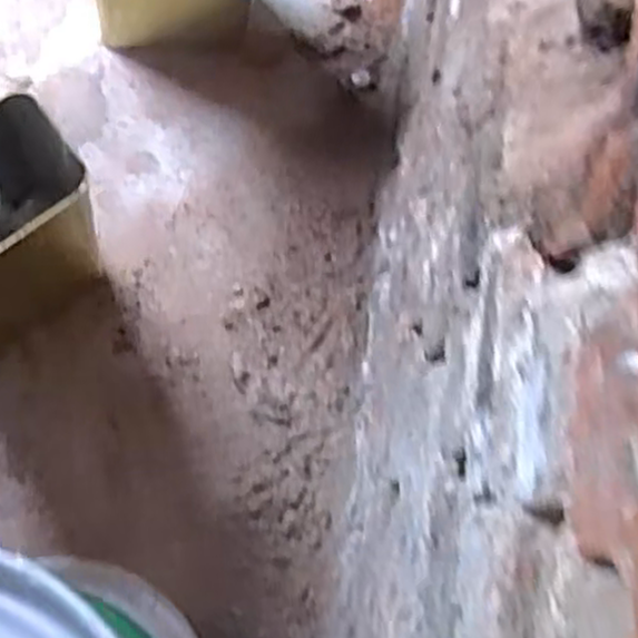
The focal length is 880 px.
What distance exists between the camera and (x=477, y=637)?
0.49 metres

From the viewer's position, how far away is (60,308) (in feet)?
2.76

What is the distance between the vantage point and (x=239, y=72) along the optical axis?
941 mm

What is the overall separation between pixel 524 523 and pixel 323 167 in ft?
1.77

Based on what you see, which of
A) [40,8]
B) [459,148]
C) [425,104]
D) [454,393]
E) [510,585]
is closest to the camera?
[510,585]

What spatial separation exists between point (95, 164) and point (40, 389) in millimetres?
246

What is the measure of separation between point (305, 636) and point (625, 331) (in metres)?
0.53

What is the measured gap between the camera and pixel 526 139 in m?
0.57

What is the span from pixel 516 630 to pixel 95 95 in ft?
2.29

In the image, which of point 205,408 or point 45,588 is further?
point 205,408

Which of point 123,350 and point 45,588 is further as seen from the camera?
point 123,350

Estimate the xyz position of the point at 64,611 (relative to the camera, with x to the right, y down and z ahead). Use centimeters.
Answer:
(-13.7, 15.7, 47.2)

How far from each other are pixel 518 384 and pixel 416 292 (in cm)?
25.0

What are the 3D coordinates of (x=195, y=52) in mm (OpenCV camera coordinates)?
(-133, -289, 925)

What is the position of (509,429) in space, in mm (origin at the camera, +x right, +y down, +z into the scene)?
(101, 58, 500)

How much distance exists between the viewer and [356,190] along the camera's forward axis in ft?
3.03

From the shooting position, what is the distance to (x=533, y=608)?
428 mm

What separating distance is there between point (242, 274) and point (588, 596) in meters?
0.56

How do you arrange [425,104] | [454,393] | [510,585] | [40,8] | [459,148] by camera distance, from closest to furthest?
[510,585] < [454,393] < [459,148] < [425,104] < [40,8]

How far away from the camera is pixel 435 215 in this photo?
2.368 ft

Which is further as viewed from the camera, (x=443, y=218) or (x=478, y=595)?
(x=443, y=218)

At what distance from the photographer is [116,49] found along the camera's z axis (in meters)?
0.91

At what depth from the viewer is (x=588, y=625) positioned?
1.299ft
